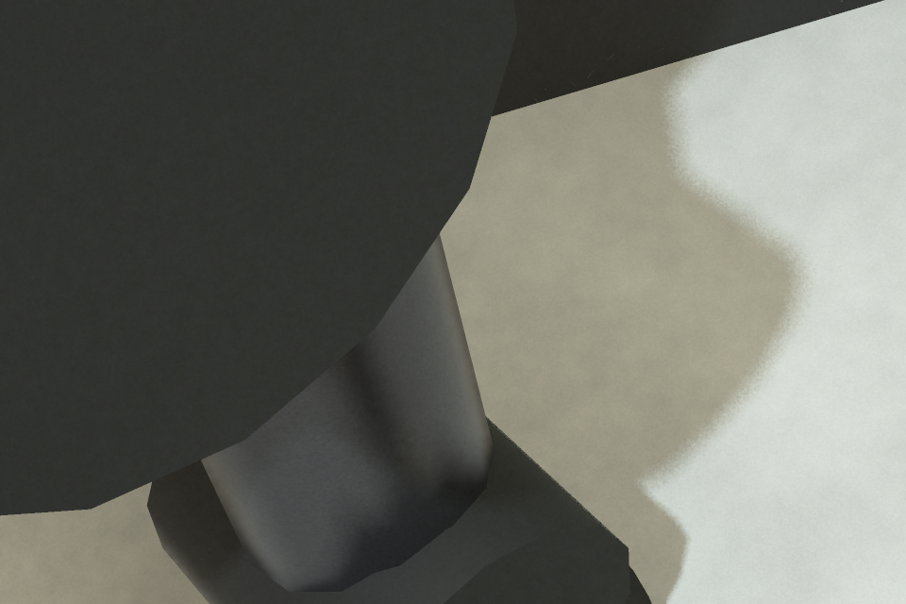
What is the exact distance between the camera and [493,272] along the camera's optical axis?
650 millimetres

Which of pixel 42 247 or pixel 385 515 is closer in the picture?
pixel 42 247

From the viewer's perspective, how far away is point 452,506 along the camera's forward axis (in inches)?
15.99

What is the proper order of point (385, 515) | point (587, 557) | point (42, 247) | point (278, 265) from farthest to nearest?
point (587, 557) > point (385, 515) > point (278, 265) > point (42, 247)

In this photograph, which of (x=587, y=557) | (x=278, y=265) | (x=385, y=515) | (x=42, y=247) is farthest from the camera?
(x=587, y=557)

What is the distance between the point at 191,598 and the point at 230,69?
1.527 ft

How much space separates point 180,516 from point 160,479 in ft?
0.038

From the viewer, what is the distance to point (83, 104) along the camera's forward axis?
0.157 metres

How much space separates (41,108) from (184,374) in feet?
0.132

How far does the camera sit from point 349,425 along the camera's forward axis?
1.196ft

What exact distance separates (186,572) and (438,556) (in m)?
0.093

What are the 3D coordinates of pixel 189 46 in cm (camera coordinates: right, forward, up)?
(-2.4, 16.1, 2.3)

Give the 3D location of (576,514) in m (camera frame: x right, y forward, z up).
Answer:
(0.029, 0.425, -0.051)

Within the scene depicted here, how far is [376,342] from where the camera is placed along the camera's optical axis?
1.158ft

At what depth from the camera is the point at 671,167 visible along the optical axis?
0.654 meters

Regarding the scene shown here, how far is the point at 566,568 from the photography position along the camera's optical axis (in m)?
0.426

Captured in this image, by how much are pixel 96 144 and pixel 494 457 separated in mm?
280

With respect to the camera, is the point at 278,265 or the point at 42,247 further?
the point at 278,265

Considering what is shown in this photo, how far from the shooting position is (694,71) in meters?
0.676

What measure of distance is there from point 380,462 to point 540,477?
0.068m

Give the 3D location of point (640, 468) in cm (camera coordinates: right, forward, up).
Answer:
(6.2, 58.9, -5.5)

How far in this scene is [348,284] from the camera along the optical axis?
0.195m
